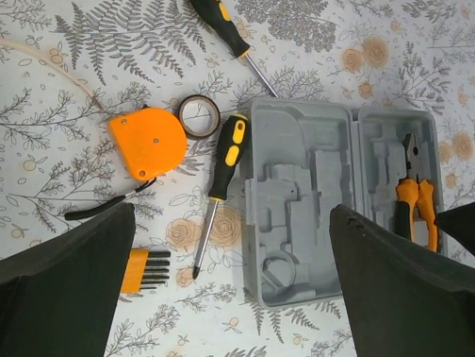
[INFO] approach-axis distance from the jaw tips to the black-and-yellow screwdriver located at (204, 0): 10.2 in
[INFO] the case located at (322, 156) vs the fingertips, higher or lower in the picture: Higher
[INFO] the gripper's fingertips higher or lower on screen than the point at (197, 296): Higher
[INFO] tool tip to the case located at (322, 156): 10.0 in
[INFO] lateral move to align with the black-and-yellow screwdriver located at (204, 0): Left: 1.1 in
